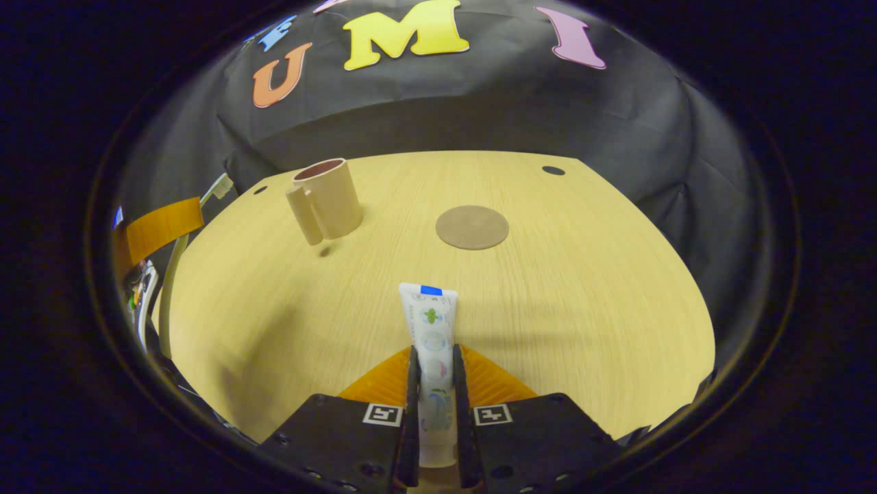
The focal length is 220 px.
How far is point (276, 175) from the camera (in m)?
0.581
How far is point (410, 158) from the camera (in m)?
0.511
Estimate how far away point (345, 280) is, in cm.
22.4
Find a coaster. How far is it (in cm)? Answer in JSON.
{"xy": [470, 225], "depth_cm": 28.5}
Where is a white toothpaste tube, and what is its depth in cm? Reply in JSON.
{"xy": [430, 318], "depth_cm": 14.6}
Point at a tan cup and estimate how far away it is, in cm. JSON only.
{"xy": [320, 196], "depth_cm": 22.5}
